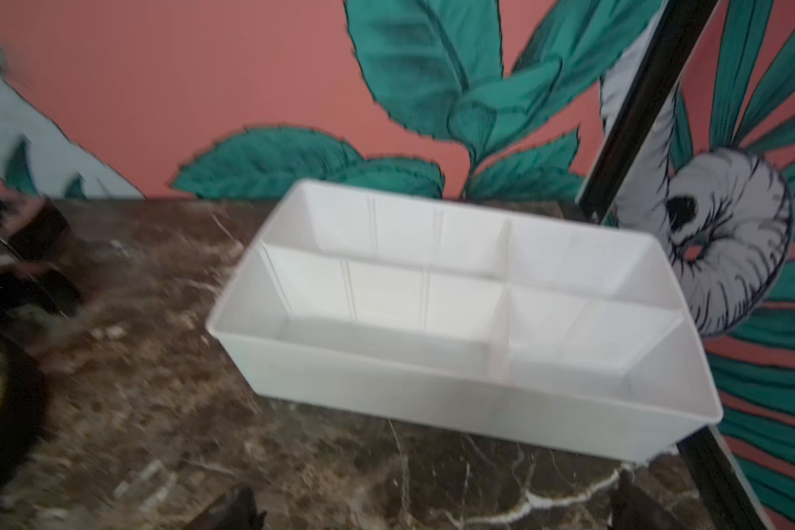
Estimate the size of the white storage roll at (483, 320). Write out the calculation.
Actual size: about 31.1 cm
Edges: (232, 274), (707, 361)
Apparent size = sqrt((707 - 232)^2 + (361 - 274)^2) = 483 px
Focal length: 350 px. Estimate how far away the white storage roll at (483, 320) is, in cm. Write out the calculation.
Distance = focal length * actual size / apparent size = 350 * 31.1 / 483 = 22.5 cm
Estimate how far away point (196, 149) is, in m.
0.408
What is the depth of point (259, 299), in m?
0.262
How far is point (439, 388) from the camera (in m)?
0.219
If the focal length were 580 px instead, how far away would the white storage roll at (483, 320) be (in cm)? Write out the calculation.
Distance = focal length * actual size / apparent size = 580 * 31.1 / 483 = 37.3 cm
